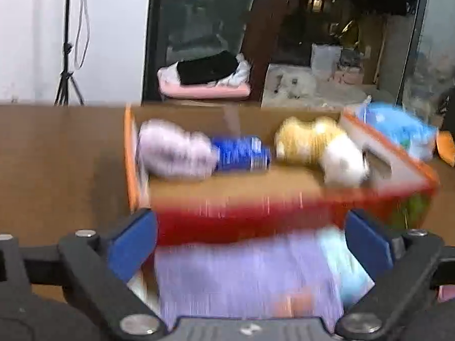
To put the yellow-and-white plush toy at the image centre by turning the camera, should the camera turn left or right?
Right.

If the photo were rotated 180 degrees, would the yellow-and-white plush toy be to the left or right of the light-blue wipes pack @ (x=399, y=128)?
Right.

Turn this photo 90° to the right: does the light-blue wipes pack @ (x=399, y=128) end up above or below the blue tissue pack @ (x=242, y=153)?
Below.

Is the pixel column number of the open cardboard box @ (x=396, y=173) higher than that of the image's centre column?
Yes.

Is a left pan the correct fix for the open cardboard box @ (x=396, y=173) being off-centre?
No.

